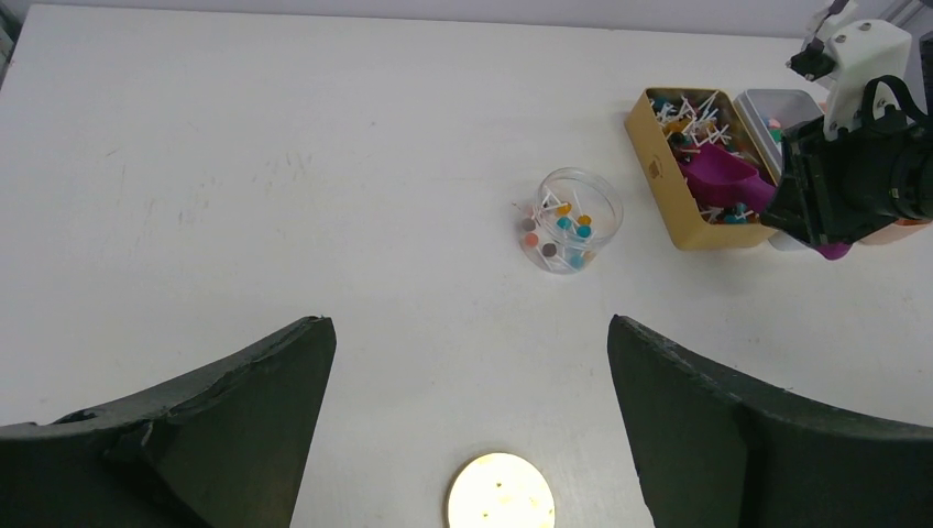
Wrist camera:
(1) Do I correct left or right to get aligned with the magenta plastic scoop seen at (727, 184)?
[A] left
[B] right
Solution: B
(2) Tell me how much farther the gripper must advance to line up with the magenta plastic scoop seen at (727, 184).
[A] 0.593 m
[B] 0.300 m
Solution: B
